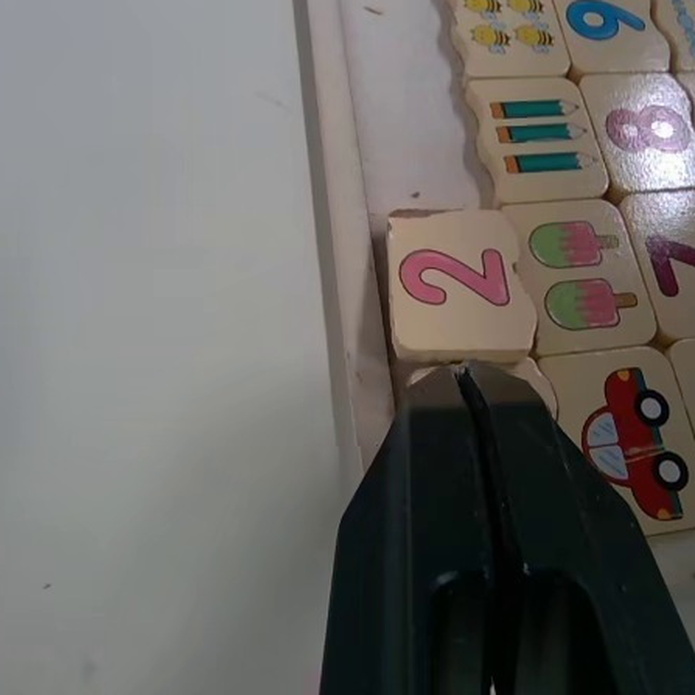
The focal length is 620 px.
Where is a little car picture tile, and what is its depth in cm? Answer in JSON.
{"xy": [622, 411], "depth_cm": 11.9}
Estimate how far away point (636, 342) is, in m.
0.125
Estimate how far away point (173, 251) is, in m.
0.129
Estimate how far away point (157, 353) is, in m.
0.120
